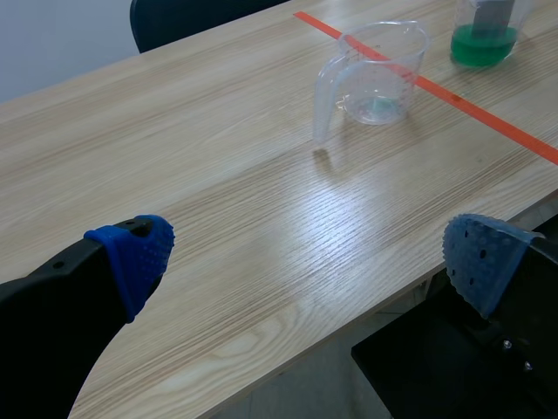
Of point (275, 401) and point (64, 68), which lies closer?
point (64, 68)

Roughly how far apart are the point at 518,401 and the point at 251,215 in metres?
0.40

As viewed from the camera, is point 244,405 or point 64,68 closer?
point 64,68

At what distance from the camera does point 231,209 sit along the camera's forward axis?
34.8 centimetres

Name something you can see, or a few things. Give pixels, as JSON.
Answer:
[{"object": "clear plastic beaker", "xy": [486, 33]}]

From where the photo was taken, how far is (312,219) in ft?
1.08

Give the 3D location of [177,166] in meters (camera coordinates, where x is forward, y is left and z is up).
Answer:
(0.401, 0.122, 0.059)

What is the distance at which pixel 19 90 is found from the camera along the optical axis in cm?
66.7

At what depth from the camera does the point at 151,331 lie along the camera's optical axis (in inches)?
10.89

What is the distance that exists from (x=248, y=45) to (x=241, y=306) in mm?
467

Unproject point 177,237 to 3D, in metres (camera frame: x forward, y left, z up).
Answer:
(0.333, 0.102, -0.021)

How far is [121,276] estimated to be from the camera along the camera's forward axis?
86 millimetres

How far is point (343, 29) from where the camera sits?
22.59 inches

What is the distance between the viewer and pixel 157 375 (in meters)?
0.25

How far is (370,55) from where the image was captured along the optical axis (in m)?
0.40

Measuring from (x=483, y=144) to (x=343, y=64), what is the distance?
0.568ft

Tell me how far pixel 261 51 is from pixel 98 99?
0.27 meters

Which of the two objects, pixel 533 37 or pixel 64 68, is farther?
pixel 64 68
